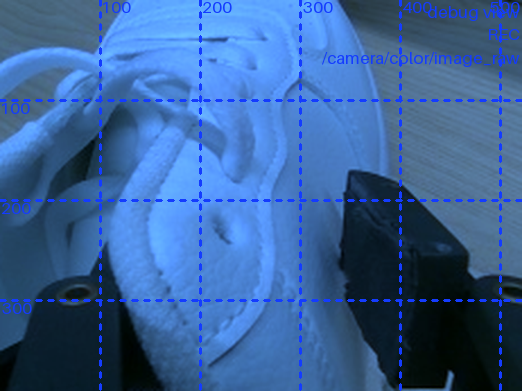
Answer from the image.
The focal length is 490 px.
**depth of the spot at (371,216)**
About 3.4 inches

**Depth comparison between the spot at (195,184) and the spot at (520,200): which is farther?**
The spot at (520,200)

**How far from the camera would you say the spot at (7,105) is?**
About 9.3 inches

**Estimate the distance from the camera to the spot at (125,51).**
About 5.1 inches

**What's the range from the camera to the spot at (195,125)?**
About 3.8 inches

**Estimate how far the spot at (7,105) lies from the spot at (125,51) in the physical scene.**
About 5.5 inches

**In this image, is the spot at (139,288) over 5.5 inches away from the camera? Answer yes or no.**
No

